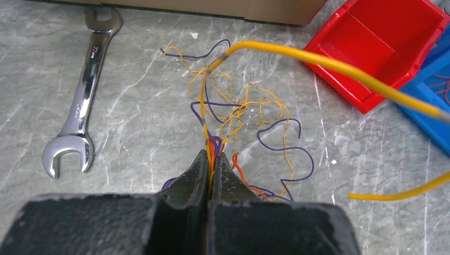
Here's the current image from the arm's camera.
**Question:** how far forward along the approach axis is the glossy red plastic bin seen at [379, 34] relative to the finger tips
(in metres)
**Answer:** Something like 0.287 metres.

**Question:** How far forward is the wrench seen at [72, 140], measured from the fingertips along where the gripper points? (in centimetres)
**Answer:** It's 6.3 centimetres.

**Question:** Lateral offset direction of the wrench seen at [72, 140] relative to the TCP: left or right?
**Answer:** Hmm, left.

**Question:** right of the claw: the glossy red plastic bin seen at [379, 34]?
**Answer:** yep

